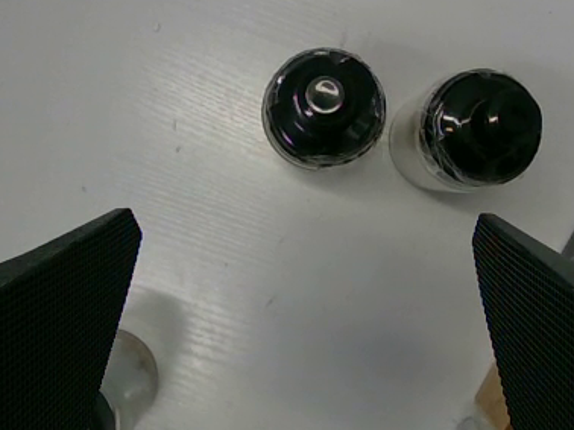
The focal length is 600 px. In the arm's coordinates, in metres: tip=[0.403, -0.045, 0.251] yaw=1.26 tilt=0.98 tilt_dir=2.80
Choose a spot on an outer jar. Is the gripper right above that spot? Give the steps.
Outer jar: pixel (325, 107)
Going straight down, the gripper lands at: (302, 214)
Gap right in the picture: about 0.010 m
Gap up in the picture: about 0.048 m
Picture right, in the arm's axes = (cos(yaw), sin(yaw)) = (cos(1.26), sin(1.26)) = (0.306, 0.952)
Picture up, in the arm's axes = (-sin(yaw), cos(yaw)) = (-0.952, 0.306)
Move = gap right * picture right + gap up * picture up = 0.010 * (0.306, 0.952) + 0.048 * (-0.952, 0.306) = (-0.043, 0.024) m
Target = tip + move = (0.403, -0.045) + (-0.043, 0.024) = (0.360, -0.021) m
Distance to move = sqrt((-0.043)^2 + 0.024^2) = 0.049 m
Lined up (within 0.02 m)? 0.049 >= 0.02, so no
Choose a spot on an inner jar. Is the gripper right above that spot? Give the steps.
Inner jar: pixel (480, 125)
Going straight down, the gripper lands at: (302, 214)
Gap right in the picture: about 0.078 m
Gap up in the picture: about 0.041 m
Picture right, in the arm's axes = (cos(yaw), sin(yaw)) = (cos(1.26), sin(1.26)) = (0.306, 0.952)
Picture up, in the arm's axes = (-sin(yaw), cos(yaw)) = (-0.952, 0.306)
Move = gap right * picture right + gap up * picture up = 0.078 * (0.306, 0.952) + 0.041 * (-0.952, 0.306) = (-0.015, 0.087) m
Target = tip + move = (0.403, -0.045) + (-0.015, 0.087) = (0.388, 0.042) m
Distance to move = sqrt((-0.015)^2 + 0.087^2) = 0.088 m
Lined up (within 0.02 m)? 0.088 >= 0.02, so no
